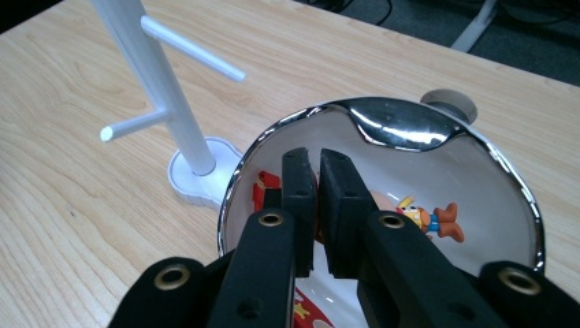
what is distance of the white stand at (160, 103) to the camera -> 17.2 centimetres.
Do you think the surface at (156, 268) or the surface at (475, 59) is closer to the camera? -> The surface at (156, 268).
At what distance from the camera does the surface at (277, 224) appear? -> 7.1 centimetres.
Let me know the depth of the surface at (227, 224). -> 13.4 centimetres.
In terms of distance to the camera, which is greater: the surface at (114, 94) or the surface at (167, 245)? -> The surface at (114, 94).
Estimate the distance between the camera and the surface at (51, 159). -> 27.6 centimetres.
